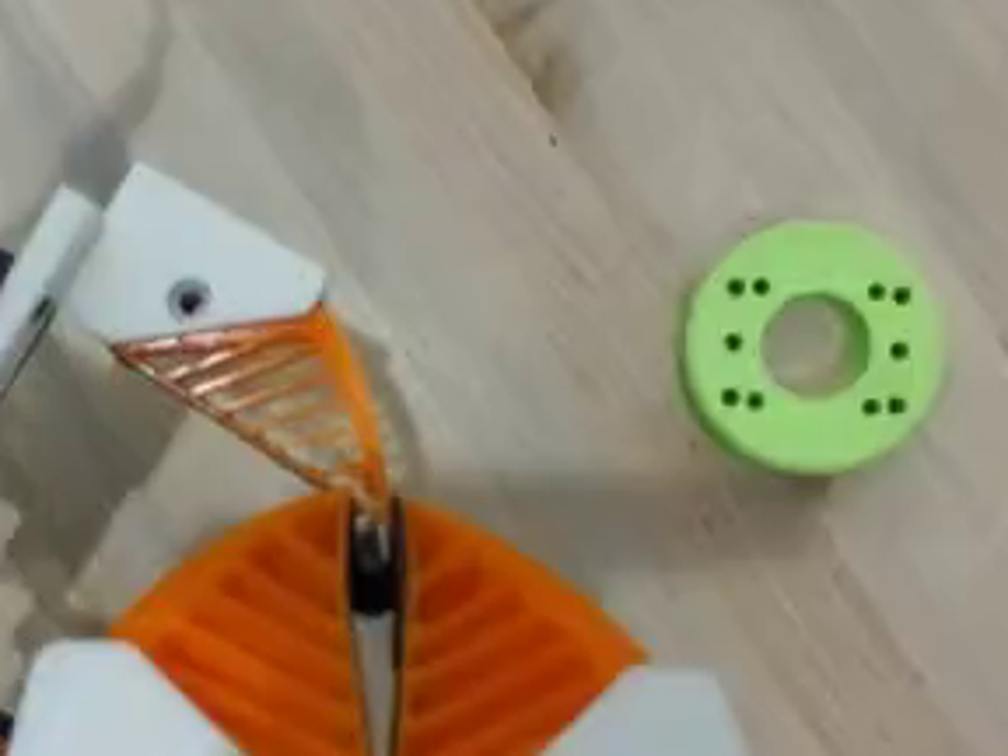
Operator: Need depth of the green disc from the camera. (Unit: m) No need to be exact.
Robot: 0.45 meters
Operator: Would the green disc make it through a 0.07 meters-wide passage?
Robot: nope
